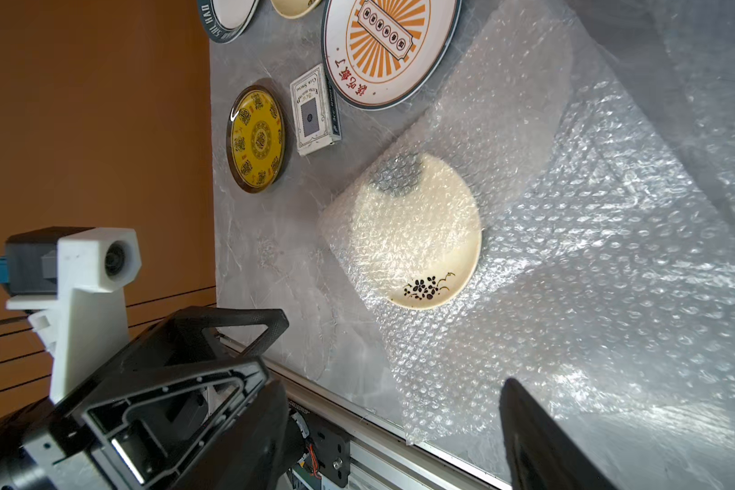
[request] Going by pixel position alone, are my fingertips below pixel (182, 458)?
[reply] No
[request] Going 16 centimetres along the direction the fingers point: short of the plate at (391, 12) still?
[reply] Yes
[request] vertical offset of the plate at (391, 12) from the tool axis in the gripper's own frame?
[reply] Up by 13.2 centimetres
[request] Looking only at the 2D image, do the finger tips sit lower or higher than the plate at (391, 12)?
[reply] Lower
